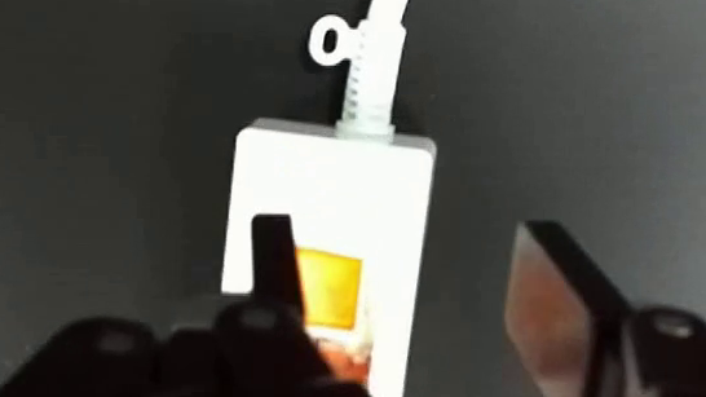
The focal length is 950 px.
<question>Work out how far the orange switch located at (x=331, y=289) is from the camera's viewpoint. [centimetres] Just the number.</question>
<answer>24</answer>
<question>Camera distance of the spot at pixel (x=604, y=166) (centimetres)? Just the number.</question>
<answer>27</answer>
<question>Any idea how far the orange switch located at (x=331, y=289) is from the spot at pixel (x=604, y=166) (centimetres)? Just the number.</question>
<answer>8</answer>
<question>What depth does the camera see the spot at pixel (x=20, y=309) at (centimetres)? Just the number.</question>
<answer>29</answer>
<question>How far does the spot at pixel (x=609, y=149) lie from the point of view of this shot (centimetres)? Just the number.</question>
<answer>27</answer>
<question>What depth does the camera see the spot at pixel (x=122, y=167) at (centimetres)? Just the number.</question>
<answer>28</answer>
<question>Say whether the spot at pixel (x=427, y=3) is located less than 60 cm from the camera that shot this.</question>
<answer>Yes.</answer>
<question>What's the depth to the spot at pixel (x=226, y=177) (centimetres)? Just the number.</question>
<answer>28</answer>
